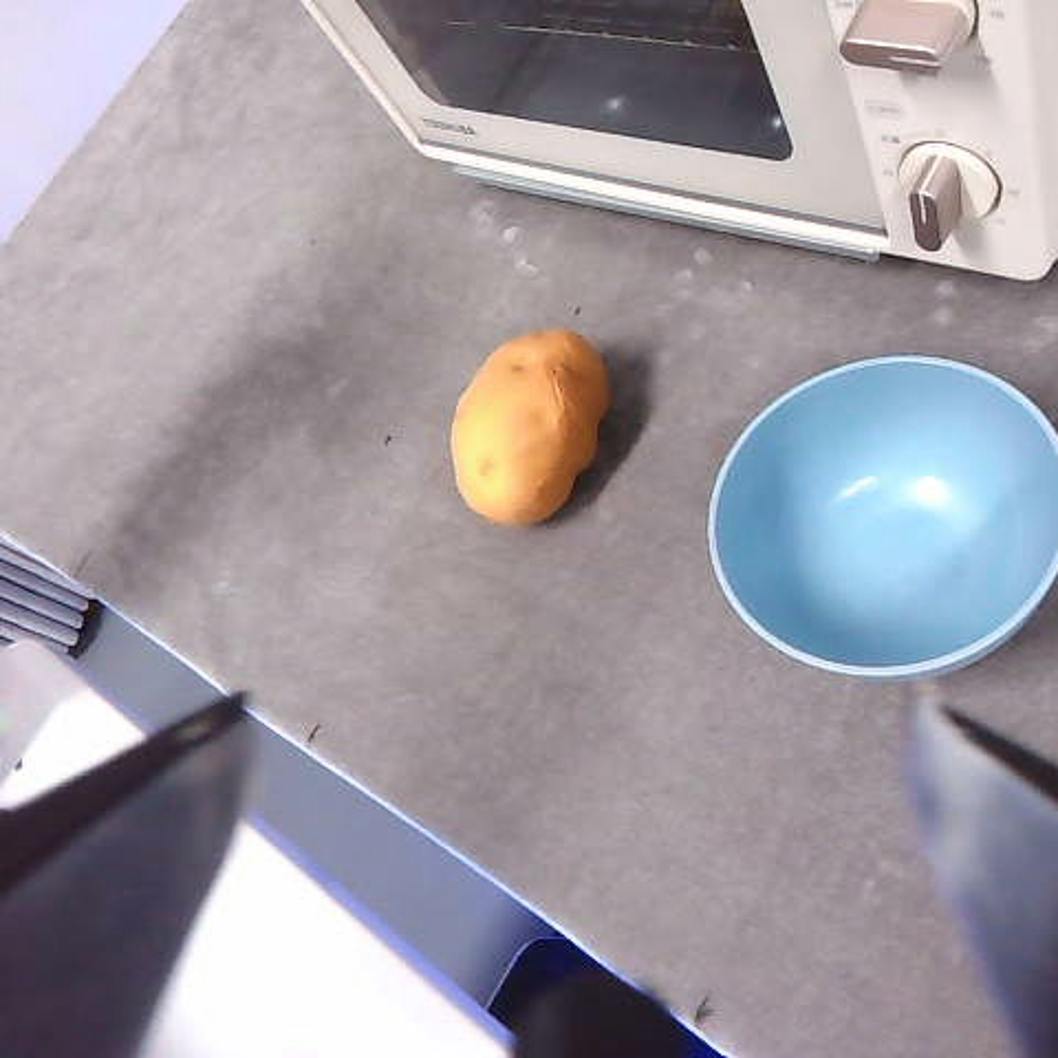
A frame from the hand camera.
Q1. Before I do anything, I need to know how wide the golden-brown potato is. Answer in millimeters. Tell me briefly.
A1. Maybe 67 mm.

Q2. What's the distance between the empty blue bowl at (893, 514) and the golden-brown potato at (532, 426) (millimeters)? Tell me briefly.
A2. Best guess: 155 mm.

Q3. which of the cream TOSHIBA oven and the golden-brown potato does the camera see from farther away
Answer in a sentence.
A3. The golden-brown potato, it's more distant.

